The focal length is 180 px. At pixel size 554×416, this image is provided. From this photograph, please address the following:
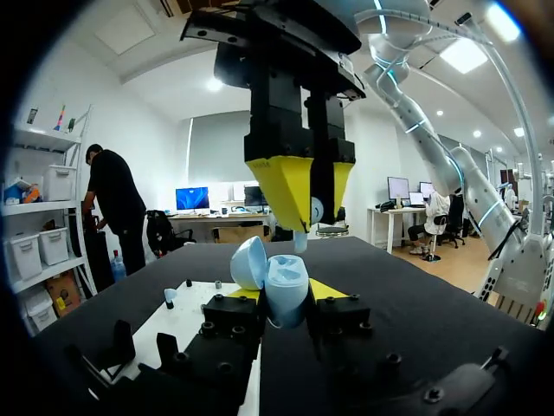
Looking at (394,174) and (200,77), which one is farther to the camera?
(394,174)

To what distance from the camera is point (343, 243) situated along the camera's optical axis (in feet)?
1.941

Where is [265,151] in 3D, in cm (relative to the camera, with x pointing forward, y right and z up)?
(7.2, -0.8, 2.5)

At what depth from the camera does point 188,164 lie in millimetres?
2767

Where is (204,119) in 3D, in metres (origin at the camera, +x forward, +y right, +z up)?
(2.732, -1.449, 1.652)

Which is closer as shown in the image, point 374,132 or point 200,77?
point 200,77

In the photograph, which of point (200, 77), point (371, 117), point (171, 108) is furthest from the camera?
point (371, 117)

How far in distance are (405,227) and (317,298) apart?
136.93 inches

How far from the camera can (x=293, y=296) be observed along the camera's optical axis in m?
0.091

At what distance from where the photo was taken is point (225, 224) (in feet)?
8.334

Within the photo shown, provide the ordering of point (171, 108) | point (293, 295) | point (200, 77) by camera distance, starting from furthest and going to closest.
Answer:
point (171, 108) > point (200, 77) > point (293, 295)

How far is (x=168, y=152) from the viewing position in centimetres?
249.1

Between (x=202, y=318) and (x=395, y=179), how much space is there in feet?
9.736

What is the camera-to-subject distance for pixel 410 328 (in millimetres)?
147

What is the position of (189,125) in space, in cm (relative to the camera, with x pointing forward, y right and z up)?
(272.0, -176.1, 157.4)

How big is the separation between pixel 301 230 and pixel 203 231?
279.8cm

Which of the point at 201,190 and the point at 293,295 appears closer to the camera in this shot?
the point at 293,295

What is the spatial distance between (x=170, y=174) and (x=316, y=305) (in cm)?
326.1

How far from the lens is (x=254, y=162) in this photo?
0.079 metres

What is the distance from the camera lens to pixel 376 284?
28.2cm

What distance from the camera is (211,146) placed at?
277.1 cm

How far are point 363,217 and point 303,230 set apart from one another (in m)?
2.915

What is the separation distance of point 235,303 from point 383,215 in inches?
117.60
